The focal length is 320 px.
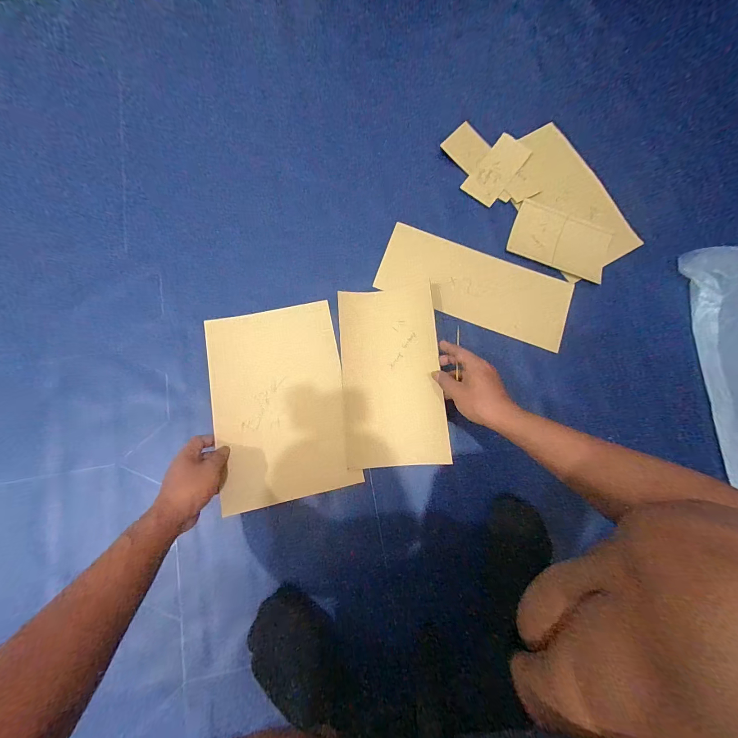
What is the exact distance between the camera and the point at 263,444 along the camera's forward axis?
0.502 m

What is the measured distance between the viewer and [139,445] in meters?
0.511

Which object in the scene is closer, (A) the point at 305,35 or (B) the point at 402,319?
(B) the point at 402,319

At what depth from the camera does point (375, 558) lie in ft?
1.600

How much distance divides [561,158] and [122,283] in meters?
0.857

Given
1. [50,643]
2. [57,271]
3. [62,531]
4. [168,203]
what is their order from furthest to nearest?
1. [168,203]
2. [57,271]
3. [62,531]
4. [50,643]

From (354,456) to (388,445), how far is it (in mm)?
58

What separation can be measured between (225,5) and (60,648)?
106.5cm

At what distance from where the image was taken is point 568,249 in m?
0.601

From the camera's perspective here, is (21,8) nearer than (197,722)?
No

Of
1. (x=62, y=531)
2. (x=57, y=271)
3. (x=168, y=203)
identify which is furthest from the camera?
(x=168, y=203)

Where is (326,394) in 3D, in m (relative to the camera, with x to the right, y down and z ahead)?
(-0.071, 0.043, 0.545)

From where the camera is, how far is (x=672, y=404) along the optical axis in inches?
22.34

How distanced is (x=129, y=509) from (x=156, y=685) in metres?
0.238

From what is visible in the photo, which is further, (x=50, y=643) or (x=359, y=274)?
(x=359, y=274)

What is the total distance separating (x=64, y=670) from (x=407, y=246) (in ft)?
2.083

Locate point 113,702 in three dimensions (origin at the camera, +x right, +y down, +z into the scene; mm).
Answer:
(-341, 446, 434)

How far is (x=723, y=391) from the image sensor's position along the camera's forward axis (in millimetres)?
571

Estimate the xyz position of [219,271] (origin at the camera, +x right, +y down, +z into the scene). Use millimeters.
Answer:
(-296, -193, 644)

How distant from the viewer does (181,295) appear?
24.00 inches

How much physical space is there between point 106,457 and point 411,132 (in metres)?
0.785

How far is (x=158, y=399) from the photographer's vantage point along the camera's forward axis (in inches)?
20.88

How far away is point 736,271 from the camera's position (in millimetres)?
566
